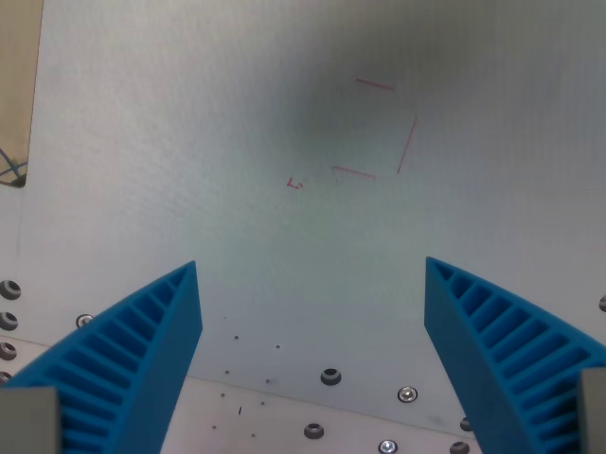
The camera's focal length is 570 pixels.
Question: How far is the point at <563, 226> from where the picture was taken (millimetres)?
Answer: Its depth is about 441mm.

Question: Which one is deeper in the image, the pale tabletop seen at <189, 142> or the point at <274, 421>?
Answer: The point at <274, 421> is further.

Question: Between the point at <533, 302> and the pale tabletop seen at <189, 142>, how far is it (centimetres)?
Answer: approx 29.7cm

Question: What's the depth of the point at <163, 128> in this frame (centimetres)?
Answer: The depth is 41.4cm.

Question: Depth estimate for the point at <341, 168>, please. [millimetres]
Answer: 424mm.

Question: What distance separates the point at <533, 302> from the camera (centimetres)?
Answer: Roughly 46.5cm from the viewpoint.

